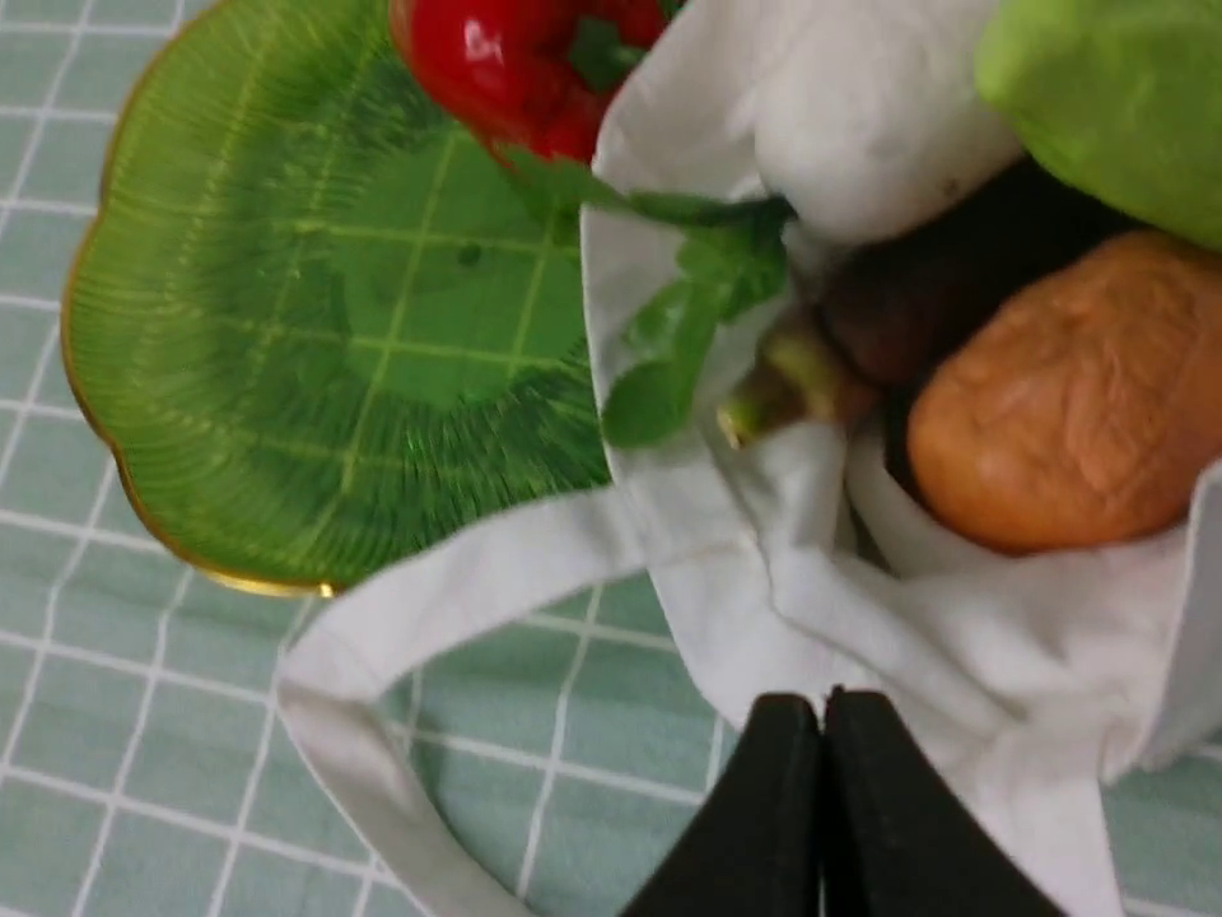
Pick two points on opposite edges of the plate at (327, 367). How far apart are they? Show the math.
True size ≈ 15.8 cm
Edges: (70, 380), (519, 199)
Size in the image = √((519 − 70)² + (380 − 199)²) = 484 px
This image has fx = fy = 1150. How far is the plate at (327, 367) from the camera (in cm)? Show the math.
Distance from the camera = focal length × true size ÷ size in the image = 1150 × 15.8 ÷ 484 = 37.5 cm
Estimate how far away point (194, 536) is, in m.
0.35
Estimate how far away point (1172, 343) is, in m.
0.27
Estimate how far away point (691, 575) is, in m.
0.27
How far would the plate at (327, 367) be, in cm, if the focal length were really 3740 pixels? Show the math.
Distance from the camera = focal length × true size ÷ size in the image = 3740 × 15.8 ÷ 484 = 122.1 cm
